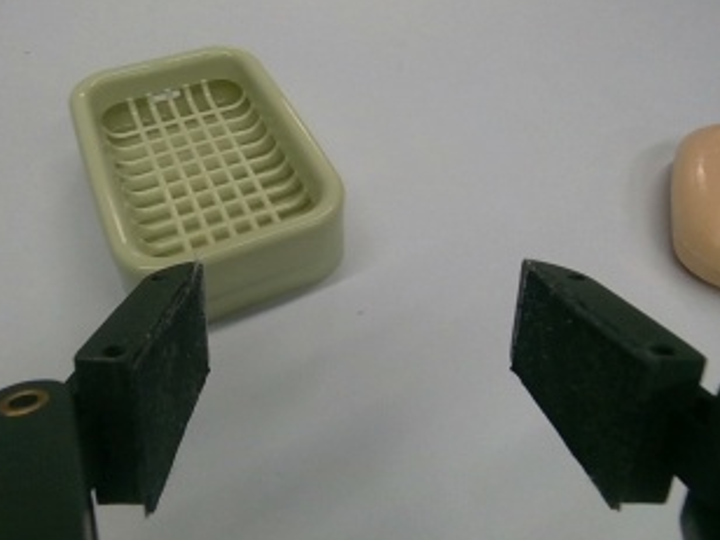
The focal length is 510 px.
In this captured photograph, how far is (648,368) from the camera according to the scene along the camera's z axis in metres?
0.071

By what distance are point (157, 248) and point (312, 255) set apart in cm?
5.5

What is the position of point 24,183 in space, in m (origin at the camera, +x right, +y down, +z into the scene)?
(-0.150, -0.039, 0.212)

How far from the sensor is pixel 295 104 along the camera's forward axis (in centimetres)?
26.1

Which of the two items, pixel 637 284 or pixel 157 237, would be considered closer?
pixel 157 237

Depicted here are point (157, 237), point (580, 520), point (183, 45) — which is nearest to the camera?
point (580, 520)

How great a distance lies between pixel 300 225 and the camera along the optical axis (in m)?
0.171

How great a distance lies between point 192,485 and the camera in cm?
14.7

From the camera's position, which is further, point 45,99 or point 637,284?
point 45,99

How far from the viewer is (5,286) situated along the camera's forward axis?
180 mm

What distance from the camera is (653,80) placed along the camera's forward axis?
29.8 cm

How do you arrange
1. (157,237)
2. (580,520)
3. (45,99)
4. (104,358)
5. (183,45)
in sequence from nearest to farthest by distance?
(104,358)
(580,520)
(157,237)
(45,99)
(183,45)

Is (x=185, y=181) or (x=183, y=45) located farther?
(x=183, y=45)

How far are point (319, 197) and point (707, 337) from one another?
0.150 metres

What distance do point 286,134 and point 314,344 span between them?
85 mm

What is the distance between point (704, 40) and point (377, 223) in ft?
0.854

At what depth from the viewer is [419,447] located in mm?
162

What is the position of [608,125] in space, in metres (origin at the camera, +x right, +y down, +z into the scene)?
(0.126, -0.074, 0.271)

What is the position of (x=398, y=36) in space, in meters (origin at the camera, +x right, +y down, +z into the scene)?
(0.023, -0.141, 0.308)

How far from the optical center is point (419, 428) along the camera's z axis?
6.50 inches

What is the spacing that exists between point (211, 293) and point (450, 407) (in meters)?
0.088

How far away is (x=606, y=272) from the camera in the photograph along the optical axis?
21.2cm

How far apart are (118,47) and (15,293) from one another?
171 mm
